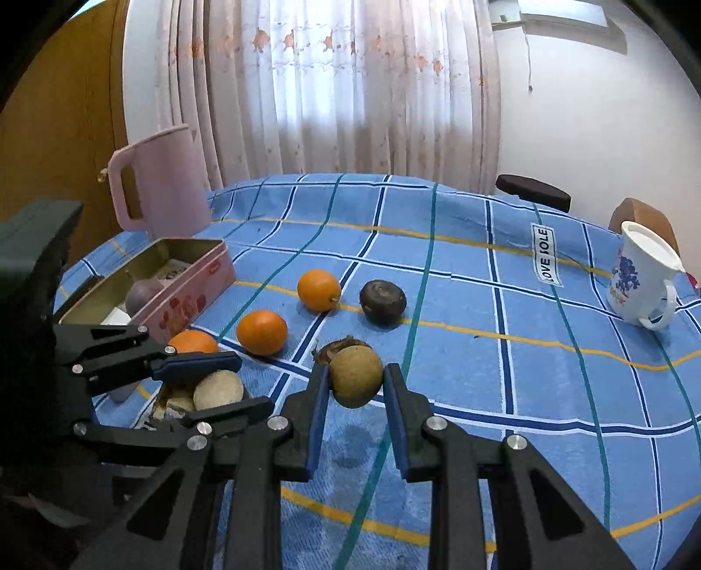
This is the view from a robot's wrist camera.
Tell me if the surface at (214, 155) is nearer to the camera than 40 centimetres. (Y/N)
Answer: N
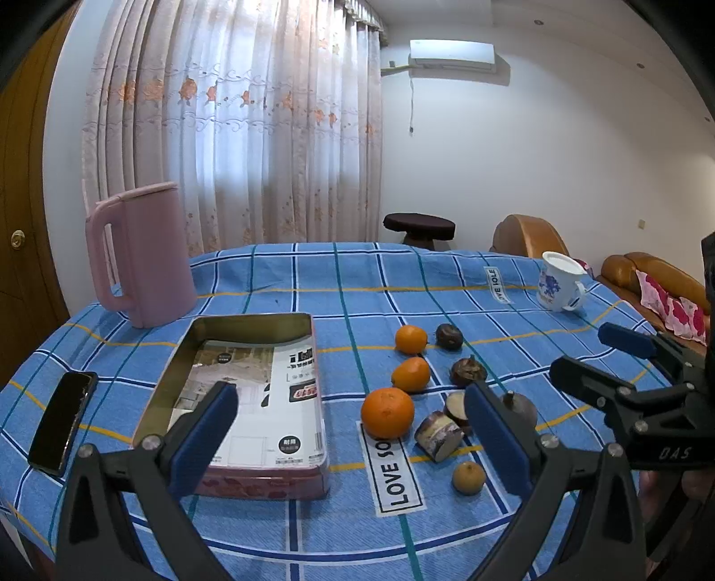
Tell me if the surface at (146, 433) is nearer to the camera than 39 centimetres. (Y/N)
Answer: Y
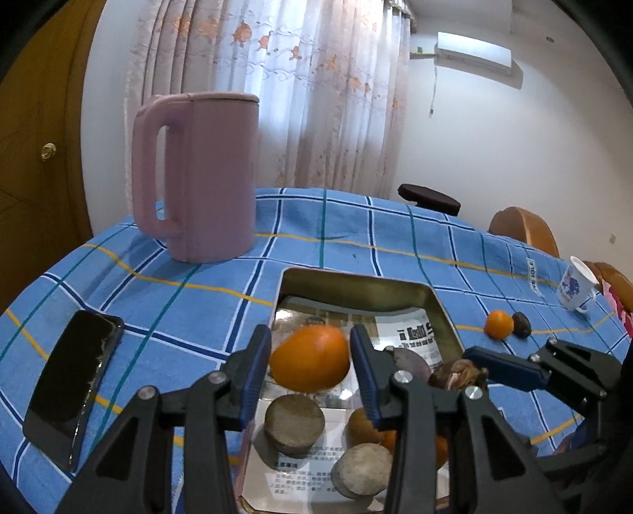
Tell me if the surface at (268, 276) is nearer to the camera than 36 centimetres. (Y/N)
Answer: Y
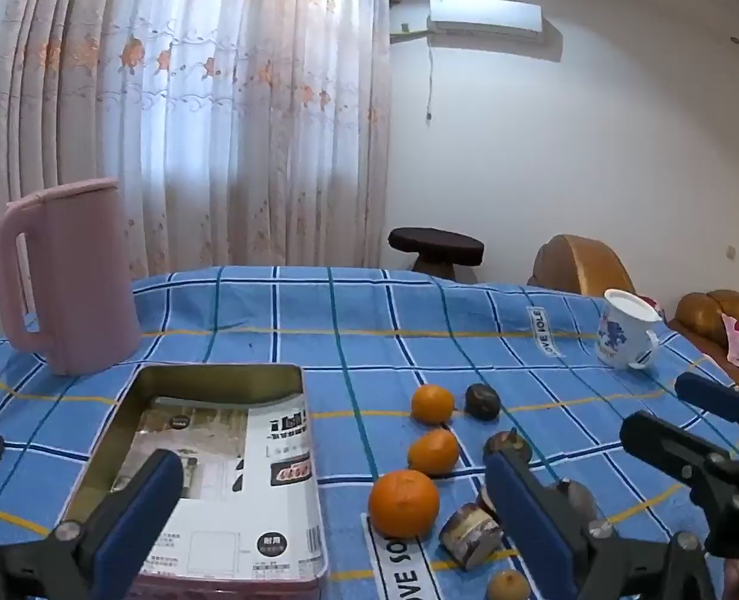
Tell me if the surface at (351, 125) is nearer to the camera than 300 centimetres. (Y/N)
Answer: Y
